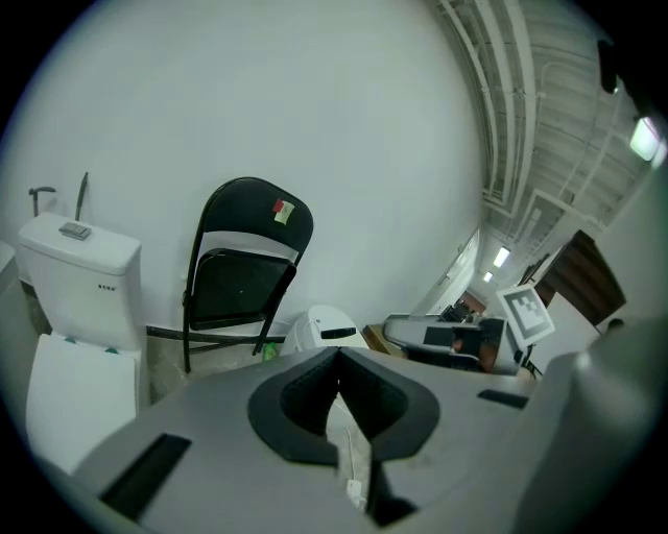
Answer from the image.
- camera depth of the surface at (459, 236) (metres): 1.933
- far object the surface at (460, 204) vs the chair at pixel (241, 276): surface at (460, 204)
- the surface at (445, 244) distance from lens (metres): 1.773
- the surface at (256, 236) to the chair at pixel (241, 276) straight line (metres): 0.177
